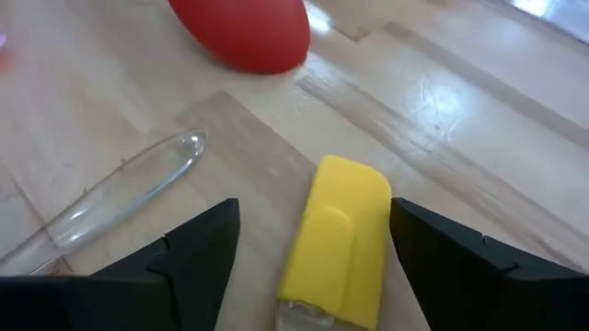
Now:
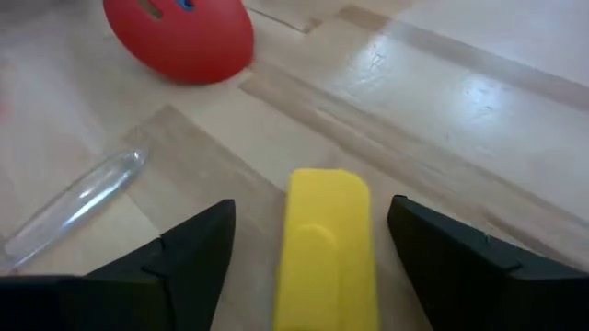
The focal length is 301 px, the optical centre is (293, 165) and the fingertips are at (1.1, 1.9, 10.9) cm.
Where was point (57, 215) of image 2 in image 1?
[110, 198]
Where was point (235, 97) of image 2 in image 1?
[293, 93]
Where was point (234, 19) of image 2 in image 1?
[291, 13]
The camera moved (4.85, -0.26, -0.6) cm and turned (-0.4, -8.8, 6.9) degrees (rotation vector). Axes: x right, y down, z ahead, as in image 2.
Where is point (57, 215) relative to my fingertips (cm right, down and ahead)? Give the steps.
Match in image 1: (110, 198)
Lens distortion: small
Without the rotation = (110, 198) rotated by (0.4, 8.8, -6.9) degrees = (173, 211)
Disparity in x = 173 - 57 = 116 px
Pixels from centre = 173 - 293 = -120 px
Depth = (focal length · move right - pixels from centre · move ahead) / disparity = (301 · 4.85 - (-120) · (-0.6)) / 116 = (1459.85 - 72) / 116 = 1387.85 / 116 = 12.0 cm
Right of the camera = (x - centre x) · depth / focal length = (57 - 293) · 12.0 / 301 = -9.4 cm
Down from the camera = (y - centre y) · depth / focal length = (215 - 165) · 12.0 / 301 = 2.0 cm
Offset = (right, down, depth) - fingertips = (-9.4, 2.0, 12.0) - (1.1, 1.9, 10.9) = (-10.5, 0.1, 1.1) cm
Between the fingers? no
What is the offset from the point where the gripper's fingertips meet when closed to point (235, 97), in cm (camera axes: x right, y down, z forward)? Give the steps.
Match in image 1: (293, 93)
Lens distortion: small
Without the rotation = (293, 93) rotated by (0.4, 8.8, -6.9) degrees = (331, 88)
Disparity in x = 331 - 235 = 96 px
Pixels from centre = 331 - 293 = 38 px
Depth = (focal length · move right - pixels from centre · move ahead) / disparity = (301 · 4.85 - 38 · (-0.6)) / 96 = (1459.85 - (-22.8)) / 96 = 1482.65 / 96 = 15.4 cm
Right of the camera = (x - centre x) · depth / focal length = (235 - 293) · 15.4 / 301 = -3.0 cm
Down from the camera = (y - centre y) · depth / focal length = (97 - 165) · 15.4 / 301 = -3.5 cm
Offset = (right, down, depth) - fingertips = (-3.0, -3.5, 15.4) - (1.1, 1.9, 10.9) = (-4.1, -5.4, 4.5) cm
Between the fingers? no
